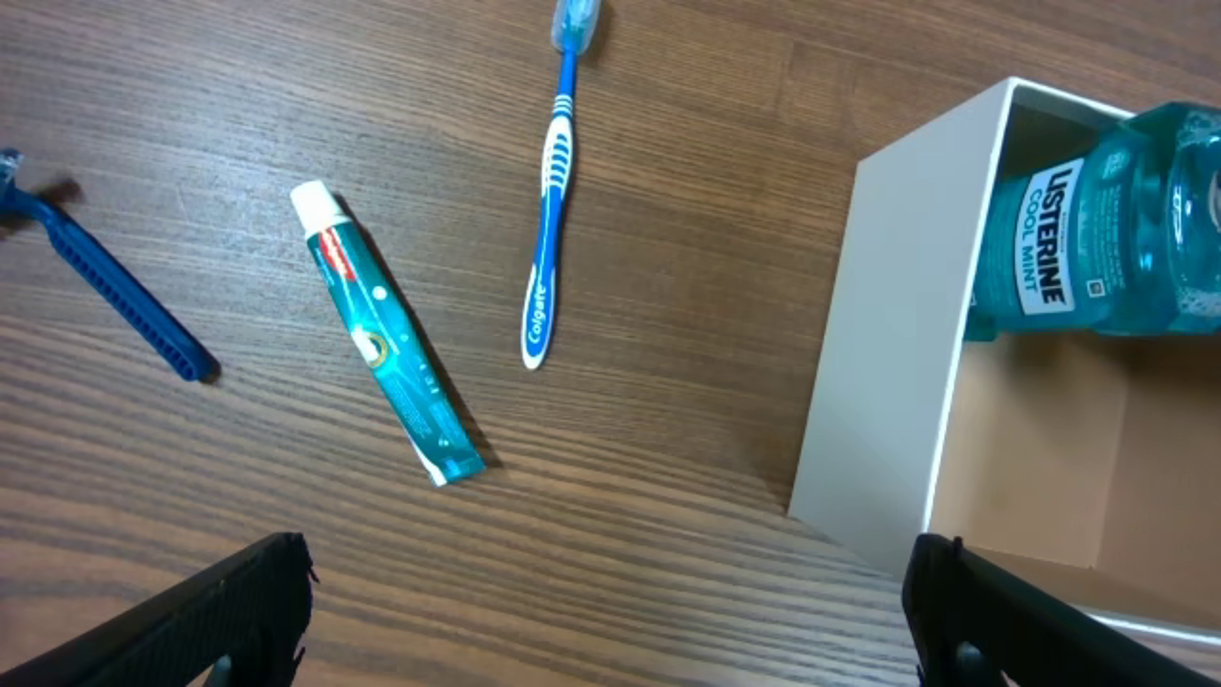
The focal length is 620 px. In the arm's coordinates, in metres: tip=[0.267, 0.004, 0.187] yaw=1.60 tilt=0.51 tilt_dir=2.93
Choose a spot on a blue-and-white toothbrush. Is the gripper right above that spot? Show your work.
Blue-and-white toothbrush: at (575, 41)
Going straight down, the gripper lands at: (551, 434)
Gap right in the picture ~ 0.006 m
Gap up in the picture ~ 0.183 m
Picture right, in the arm's axes = (cos(yaw), sin(yaw)) = (cos(1.60), sin(1.60)) = (-0.029, 1.000)
Picture up, in the arm's axes = (-sin(yaw), cos(yaw)) = (-1.000, -0.029)
Move = gap right * picture right + gap up * picture up = 0.006 * (-0.029, 1.000) + 0.183 * (-1.000, -0.029) = (-0.183, 0.001) m
New position = tip + move = (0.267, 0.004) + (-0.183, 0.001) = (0.084, 0.005) m
Length of the move = sqrt((-0.183)**2 + 0.001**2) = 0.183 m
Lined up (within 0.02 m)? 0.183 >= 0.02, so no
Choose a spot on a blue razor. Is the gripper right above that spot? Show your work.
Blue razor: at (79, 247)
Going straight down, the gripper lands at: (551, 434)
Gap right in the picture ~ -0.201 m
Gap up in the picture ~ 0.079 m
Picture right, in the arm's axes = (cos(yaw), sin(yaw)) = (cos(1.60), sin(1.60)) = (-0.029, 1.000)
Picture up, in the arm's axes = (-sin(yaw), cos(yaw)) = (-1.000, -0.029)
Move = gap right * picture right + gap up * picture up = -0.201 * (-0.029, 1.000) + 0.079 * (-1.000, -0.029) = (-0.073, -0.203) m
New position = tip + move = (0.267, 0.004) + (-0.073, -0.203) = (0.194, -0.199) m
Length of the move = sqrt((-0.073)**2 + (-0.203)**2) = 0.216 m
Lined up (within 0.02 m)? 0.216 >= 0.02, so no
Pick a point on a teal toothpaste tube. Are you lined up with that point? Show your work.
Teal toothpaste tube: at (371, 306)
Going straight down, the gripper lands at: (551, 434)
Gap right in the picture ~ -0.079 m
Gap up in the picture ~ 0.056 m
Picture right, in the arm's axes = (cos(yaw), sin(yaw)) = (cos(1.60), sin(1.60)) = (-0.029, 1.000)
Picture up, in the arm's axes = (-sin(yaw), cos(yaw)) = (-1.000, -0.029)
Move = gap right * picture right + gap up * picture up = -0.079 * (-0.029, 1.000) + 0.056 * (-1.000, -0.029) = (-0.054, -0.081) m
New position = tip + move = (0.267, 0.004) + (-0.054, -0.081) = (0.213, -0.077) m
Length of the move = sqrt((-0.054)**2 + (-0.081)**2) = 0.097 m
Lined up (within 0.02 m)? 0.097 >= 0.02, so no
